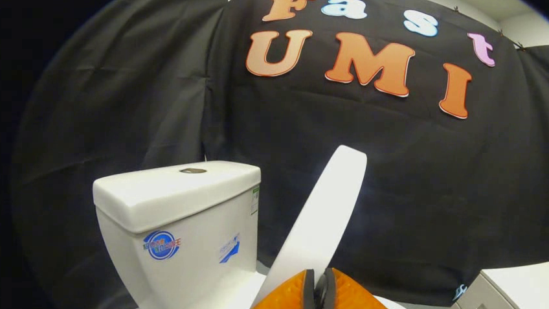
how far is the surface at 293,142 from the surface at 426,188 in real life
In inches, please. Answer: 30.3 in
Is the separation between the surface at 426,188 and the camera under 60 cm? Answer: No
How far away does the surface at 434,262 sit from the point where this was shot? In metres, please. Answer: 0.805 m
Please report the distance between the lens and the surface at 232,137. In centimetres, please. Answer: 126.9 cm
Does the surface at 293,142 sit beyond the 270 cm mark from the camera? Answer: No
